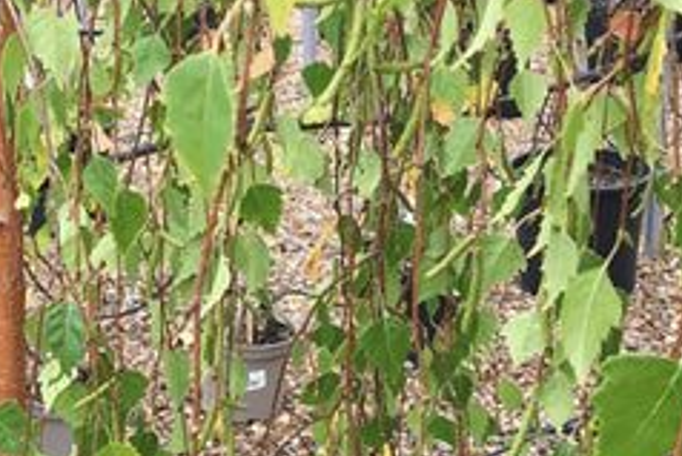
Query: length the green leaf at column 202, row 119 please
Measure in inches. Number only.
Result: 2.1
